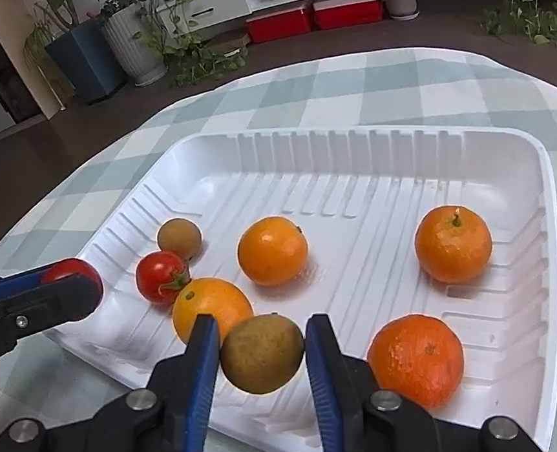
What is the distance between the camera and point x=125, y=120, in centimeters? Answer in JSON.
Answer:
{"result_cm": 186.1}
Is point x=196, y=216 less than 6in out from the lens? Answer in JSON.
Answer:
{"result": false}
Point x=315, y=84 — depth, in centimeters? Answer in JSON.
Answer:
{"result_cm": 39.3}
